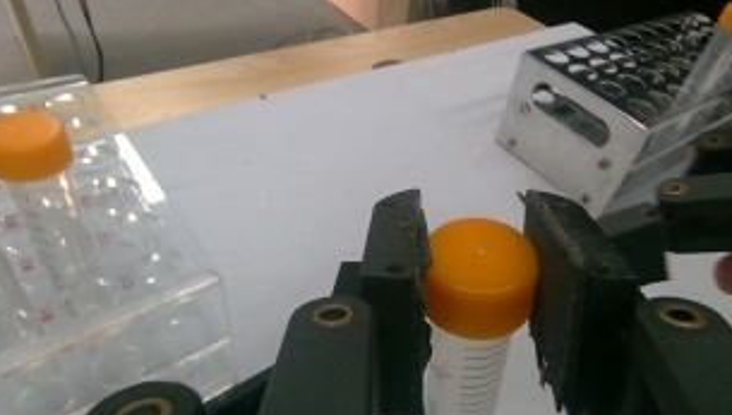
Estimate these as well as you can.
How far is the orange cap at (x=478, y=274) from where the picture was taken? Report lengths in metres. roughly 0.092 metres
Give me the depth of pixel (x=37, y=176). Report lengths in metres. roughly 0.158 metres
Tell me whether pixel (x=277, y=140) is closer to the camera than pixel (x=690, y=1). yes
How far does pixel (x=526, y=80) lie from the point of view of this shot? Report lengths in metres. roughly 0.352 metres
